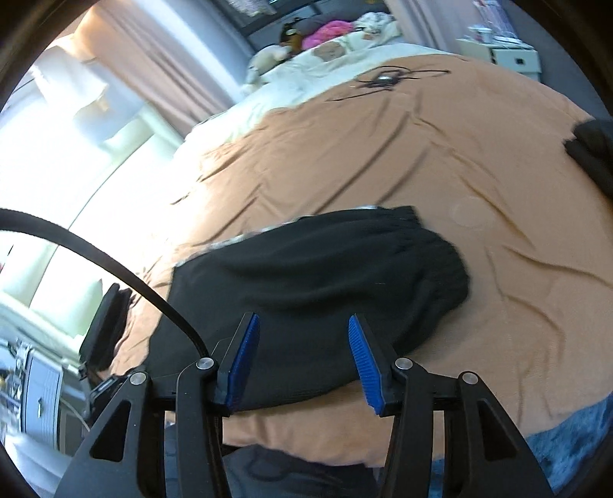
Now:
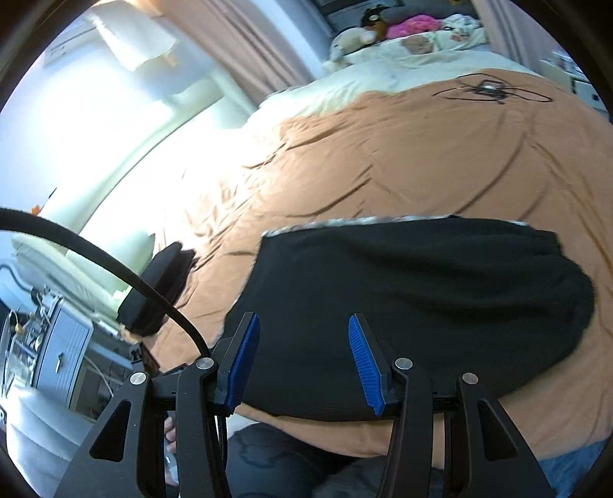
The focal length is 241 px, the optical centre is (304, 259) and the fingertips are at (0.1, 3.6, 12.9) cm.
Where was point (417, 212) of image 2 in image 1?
[280, 221]
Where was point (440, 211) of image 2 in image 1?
[304, 213]
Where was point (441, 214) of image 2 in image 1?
[296, 218]
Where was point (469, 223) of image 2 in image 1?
[313, 220]
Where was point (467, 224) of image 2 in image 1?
[311, 222]
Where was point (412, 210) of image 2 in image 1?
[278, 219]
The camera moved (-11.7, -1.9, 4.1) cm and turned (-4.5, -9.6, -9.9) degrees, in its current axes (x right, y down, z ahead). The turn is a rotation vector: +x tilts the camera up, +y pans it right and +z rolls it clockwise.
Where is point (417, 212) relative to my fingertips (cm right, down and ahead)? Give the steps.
Same point in image 1: (280, 221)
Lens distortion: too large to triangulate
Estimated depth ~ 31.1 cm
Right of the camera ~ 16.1 cm
Down from the camera ~ -6.7 cm
From the fingertips = (right, down, depth) - fingertips = (16.1, -6.7, 31.1) - (0.1, 3.6, 12.9) = (16.0, -10.3, 18.2) cm
If I closed now, would that point be between the fingertips? no
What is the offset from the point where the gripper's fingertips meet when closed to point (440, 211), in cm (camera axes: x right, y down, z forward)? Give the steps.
Same point in image 1: (304, 213)
Lens distortion: too large to triangulate
Estimated depth ~ 28.9 cm
Right of the camera ~ 18.8 cm
Down from the camera ~ -6.7 cm
From the fingertips = (right, down, depth) - fingertips = (18.8, -6.7, 28.9) - (0.1, 3.6, 12.9) = (18.7, -10.3, 16.0) cm
If I closed now, would that point be between the fingertips? no
